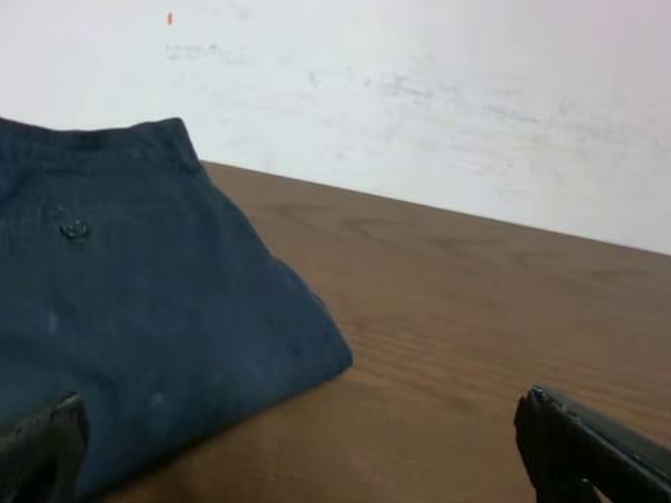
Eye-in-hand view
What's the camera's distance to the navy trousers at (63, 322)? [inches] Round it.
8

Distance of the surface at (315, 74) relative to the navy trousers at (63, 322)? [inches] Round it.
17

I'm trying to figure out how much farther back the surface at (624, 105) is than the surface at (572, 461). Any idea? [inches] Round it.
19

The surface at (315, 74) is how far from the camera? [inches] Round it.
21

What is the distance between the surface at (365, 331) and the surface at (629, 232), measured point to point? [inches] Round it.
18

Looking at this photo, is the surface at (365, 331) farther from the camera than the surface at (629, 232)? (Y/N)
N.

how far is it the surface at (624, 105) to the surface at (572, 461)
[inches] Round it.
24

